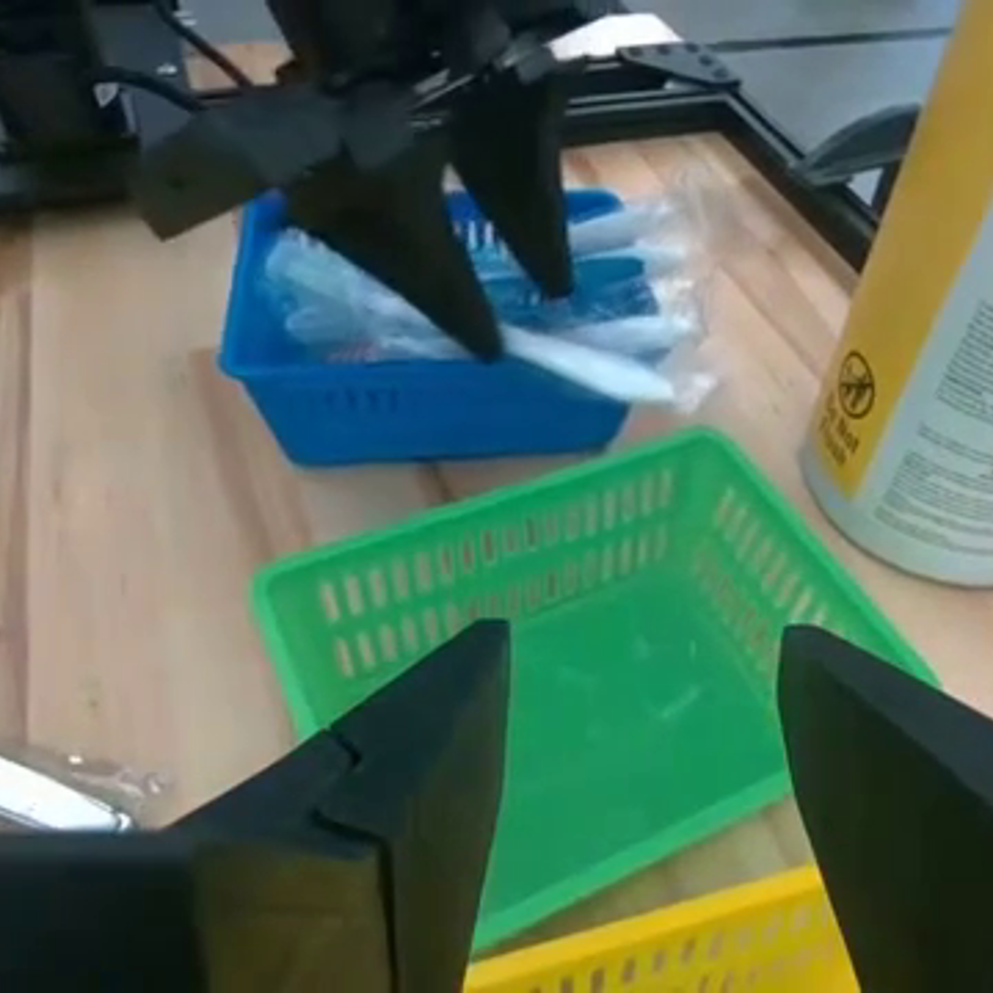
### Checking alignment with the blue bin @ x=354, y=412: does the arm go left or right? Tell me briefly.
Easy: left.

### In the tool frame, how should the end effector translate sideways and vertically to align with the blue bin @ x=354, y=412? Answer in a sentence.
It's 3.5in to the left and 1.0in down.

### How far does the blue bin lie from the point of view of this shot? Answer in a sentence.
It's 12.4in away.

